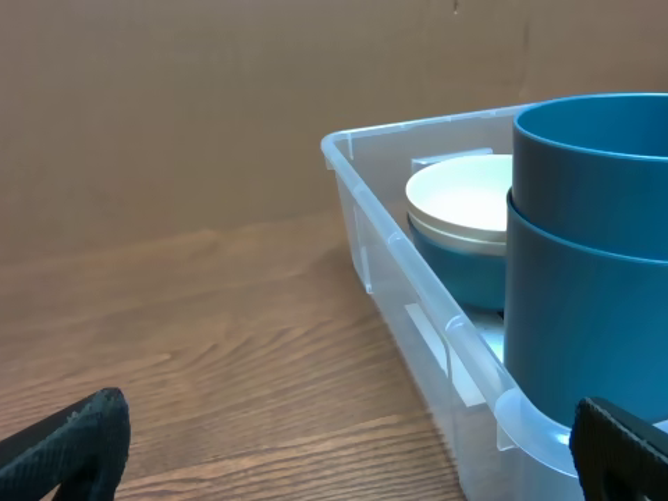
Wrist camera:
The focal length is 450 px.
Estimate depth: the spot at pixel (x=331, y=25).
52.2 cm
How far is the spot at pixel (x=426, y=400) from the spot at pixel (x=452, y=220)?
13.2 cm
i need the depth for the spot at pixel (x=452, y=220)
33.9 cm
38 cm — is the spot at pixel (x=274, y=80) closer than that to the camera? True or false?
False
